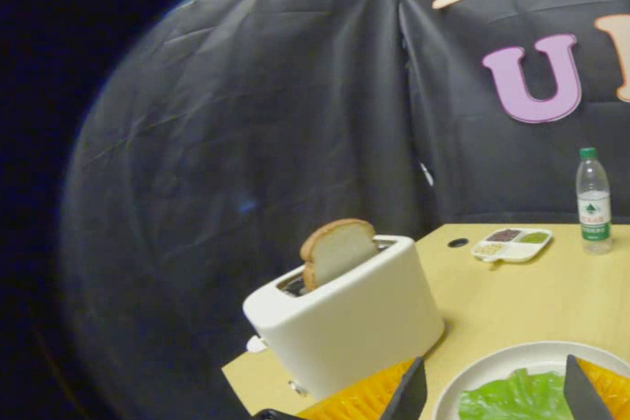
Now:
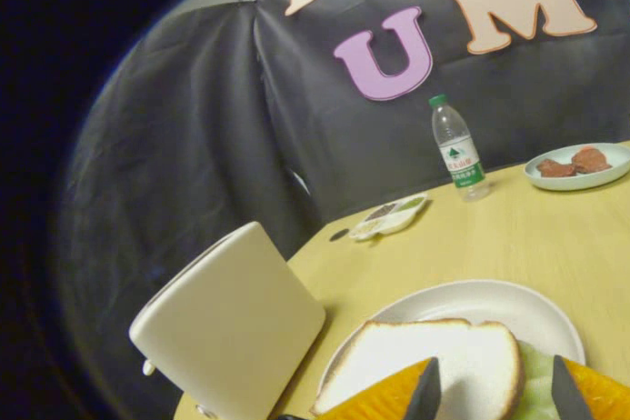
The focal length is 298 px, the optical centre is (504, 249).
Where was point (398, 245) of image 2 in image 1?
[516, 277]
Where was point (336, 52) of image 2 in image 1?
[485, 61]
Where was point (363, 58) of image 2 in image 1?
[512, 74]
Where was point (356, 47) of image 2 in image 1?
[506, 61]
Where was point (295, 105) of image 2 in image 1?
[438, 104]
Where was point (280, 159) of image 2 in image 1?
[412, 152]
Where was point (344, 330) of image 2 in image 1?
[458, 350]
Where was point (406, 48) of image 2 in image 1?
[556, 76]
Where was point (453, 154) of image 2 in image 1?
[590, 209]
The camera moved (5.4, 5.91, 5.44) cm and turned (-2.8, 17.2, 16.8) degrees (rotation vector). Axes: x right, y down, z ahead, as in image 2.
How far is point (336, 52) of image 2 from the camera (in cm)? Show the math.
Same point in image 1: (485, 61)
Lens distortion: too large to triangulate
Depth by eye ≈ 65.5 cm
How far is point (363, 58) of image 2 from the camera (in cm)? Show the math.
Same point in image 1: (512, 74)
Lens distortion: too large to triangulate
Depth by eye ≈ 68.2 cm
